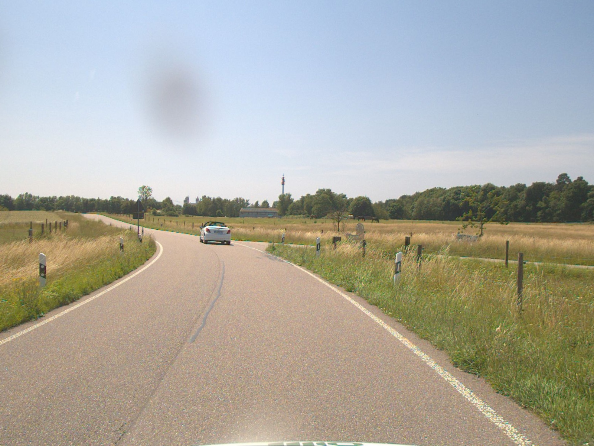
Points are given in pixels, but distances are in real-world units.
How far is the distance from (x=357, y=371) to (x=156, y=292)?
8845mm

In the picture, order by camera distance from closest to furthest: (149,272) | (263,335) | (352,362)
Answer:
(352,362) < (263,335) < (149,272)

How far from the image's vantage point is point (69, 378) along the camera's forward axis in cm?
643

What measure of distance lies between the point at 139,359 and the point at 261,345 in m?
1.60

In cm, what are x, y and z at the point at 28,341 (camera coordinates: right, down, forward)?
(-396, 166, 874)

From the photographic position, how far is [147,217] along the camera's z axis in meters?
33.9

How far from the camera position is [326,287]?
16.1 meters

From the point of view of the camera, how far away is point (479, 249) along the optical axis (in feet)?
121

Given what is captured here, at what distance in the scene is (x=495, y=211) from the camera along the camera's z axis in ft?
129

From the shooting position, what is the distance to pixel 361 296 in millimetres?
13407

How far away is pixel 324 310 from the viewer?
1148 cm

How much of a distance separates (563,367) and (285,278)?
12.8 metres

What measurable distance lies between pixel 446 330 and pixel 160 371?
149 inches

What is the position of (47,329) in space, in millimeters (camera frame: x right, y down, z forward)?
(-4050, 1646, 9668)

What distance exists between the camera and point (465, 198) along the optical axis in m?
39.0

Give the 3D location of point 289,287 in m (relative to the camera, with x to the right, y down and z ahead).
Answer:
(-0.21, 1.60, 15.70)

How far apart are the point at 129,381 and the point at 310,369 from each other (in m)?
1.95

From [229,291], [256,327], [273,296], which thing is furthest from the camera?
[229,291]

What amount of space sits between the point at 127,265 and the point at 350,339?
42.1 ft

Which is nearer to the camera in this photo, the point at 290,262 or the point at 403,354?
the point at 403,354

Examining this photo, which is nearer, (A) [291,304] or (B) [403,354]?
(B) [403,354]

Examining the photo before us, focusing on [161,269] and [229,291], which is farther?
[161,269]

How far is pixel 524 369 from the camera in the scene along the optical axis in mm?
5462
